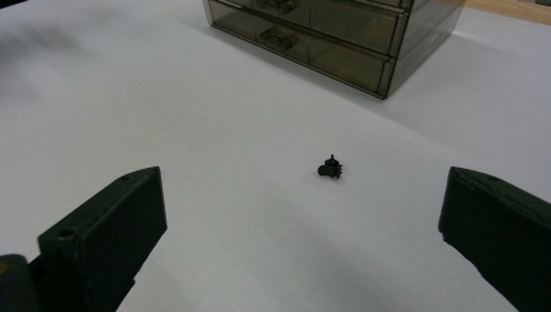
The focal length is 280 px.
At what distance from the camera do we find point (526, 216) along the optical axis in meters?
0.063

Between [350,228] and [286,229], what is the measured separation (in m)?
0.037

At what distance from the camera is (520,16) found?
0.293 metres

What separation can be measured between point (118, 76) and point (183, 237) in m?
0.210

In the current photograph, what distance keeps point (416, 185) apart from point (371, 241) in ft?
0.165

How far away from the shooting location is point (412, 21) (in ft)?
0.611

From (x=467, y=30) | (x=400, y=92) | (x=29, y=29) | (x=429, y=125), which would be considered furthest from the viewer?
(x=29, y=29)

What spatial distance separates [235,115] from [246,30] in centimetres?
11.9

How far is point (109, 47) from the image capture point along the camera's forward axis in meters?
0.335

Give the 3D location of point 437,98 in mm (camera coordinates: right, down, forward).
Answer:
(131, -47, 228)

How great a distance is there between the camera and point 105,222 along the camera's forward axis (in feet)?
0.201

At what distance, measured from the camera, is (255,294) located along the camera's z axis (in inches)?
5.73

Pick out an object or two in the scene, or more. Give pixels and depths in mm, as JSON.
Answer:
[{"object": "cabinet", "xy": [338, 31], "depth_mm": 223}]

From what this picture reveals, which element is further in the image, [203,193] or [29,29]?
[29,29]

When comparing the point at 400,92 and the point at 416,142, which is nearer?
the point at 416,142

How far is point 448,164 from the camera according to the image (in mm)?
186

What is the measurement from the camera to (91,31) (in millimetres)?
367

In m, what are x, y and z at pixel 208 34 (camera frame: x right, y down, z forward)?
(-0.078, -0.143, 0.332)
